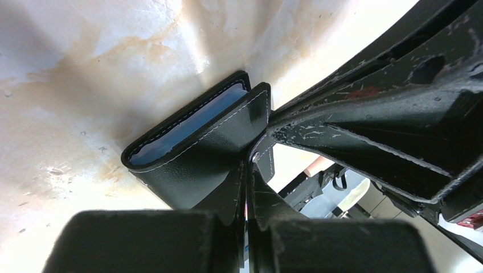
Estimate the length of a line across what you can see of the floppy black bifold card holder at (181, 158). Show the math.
Physical size ≈ 7.4 cm
Edge pixels: (147, 186), (270, 90)
Size in the image = √((270 − 147)² + (186 − 90)²) = 156 px
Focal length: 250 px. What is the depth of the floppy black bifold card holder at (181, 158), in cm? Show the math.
Distance = focal length × physical size ÷ size in the image = 250 × 7.4 ÷ 156 = 11.9 cm
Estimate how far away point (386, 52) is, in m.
0.085
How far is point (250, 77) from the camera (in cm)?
13.4
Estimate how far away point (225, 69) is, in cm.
11.9
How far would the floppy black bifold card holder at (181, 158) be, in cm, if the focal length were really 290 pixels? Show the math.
Distance = focal length × physical size ÷ size in the image = 290 × 7.4 ÷ 156 = 13.8 cm
